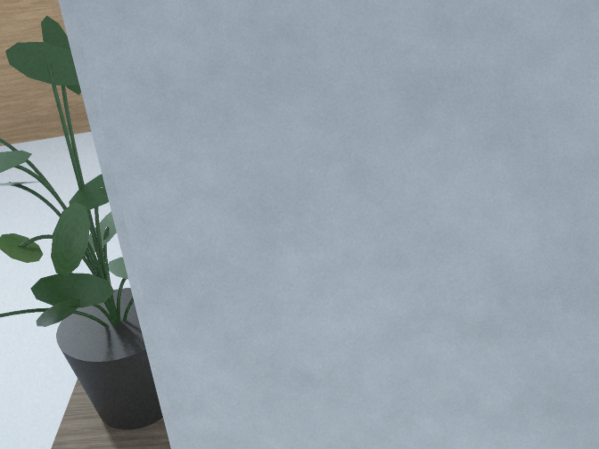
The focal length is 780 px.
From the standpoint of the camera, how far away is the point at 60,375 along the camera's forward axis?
7.731 feet

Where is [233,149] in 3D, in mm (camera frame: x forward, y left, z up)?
(432, 36, 41)

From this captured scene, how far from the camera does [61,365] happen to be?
7.859 ft

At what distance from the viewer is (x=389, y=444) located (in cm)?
53.0

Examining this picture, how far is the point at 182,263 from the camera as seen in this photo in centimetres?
48.0

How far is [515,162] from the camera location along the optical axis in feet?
1.33

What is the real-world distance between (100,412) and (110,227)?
210 mm

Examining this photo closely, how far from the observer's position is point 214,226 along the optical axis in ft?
1.51

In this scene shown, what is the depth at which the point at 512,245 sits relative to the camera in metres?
0.43

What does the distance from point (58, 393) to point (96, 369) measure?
1585mm

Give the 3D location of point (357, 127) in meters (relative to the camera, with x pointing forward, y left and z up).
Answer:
(0.412, -0.031, 0.051)

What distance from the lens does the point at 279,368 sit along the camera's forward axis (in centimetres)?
51.1

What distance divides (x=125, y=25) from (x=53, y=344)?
88.49 inches

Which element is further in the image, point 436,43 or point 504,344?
point 504,344

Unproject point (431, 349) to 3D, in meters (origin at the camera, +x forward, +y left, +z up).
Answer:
(0.481, -0.081, -0.077)

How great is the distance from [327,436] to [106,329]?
0.40 metres

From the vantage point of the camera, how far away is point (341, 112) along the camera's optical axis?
0.41m

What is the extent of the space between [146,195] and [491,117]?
7.88 inches

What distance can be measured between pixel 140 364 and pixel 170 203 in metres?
0.41
